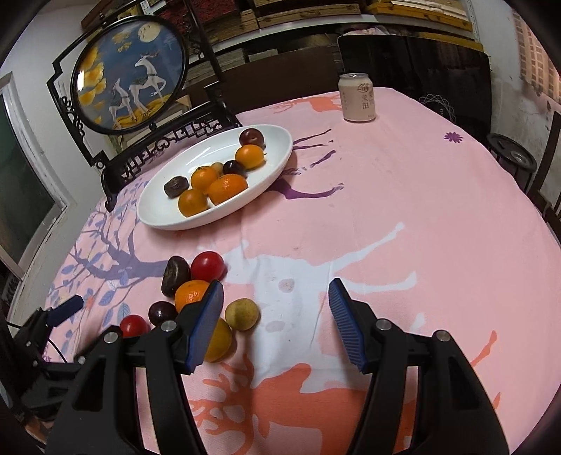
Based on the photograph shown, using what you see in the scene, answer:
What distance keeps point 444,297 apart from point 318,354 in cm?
10.2

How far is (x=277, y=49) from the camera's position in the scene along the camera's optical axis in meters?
0.863

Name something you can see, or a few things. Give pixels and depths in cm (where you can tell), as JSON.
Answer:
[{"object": "black framed deer screen", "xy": [130, 70]}, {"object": "yellow fruit", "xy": [219, 340], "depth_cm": 13.1}, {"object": "drink can", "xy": [358, 98], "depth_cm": 30.7}, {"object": "stool", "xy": [512, 158]}, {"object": "white plate", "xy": [158, 214], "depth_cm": 28.7}, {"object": "small yellow-green fruit", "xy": [242, 313], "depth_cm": 14.4}]

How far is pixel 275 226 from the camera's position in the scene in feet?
0.724

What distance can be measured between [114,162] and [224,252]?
45.9 cm

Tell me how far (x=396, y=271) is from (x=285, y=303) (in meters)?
0.091

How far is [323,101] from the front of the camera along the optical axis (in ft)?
1.552

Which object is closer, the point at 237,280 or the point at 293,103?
the point at 237,280

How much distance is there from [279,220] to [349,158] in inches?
5.23

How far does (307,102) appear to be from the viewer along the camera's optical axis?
1.620 ft

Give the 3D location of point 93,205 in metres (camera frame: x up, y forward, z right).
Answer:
(0.148, 1.002, -1.184)

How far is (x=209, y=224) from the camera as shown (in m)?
0.250

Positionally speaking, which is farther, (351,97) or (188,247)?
(351,97)

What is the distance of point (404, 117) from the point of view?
0.316 m

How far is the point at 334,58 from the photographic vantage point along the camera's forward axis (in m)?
0.805

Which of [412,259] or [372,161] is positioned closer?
[412,259]

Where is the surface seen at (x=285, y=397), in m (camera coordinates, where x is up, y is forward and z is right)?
(-0.111, 0.110, 0.005)

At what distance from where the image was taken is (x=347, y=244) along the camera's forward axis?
0.181m
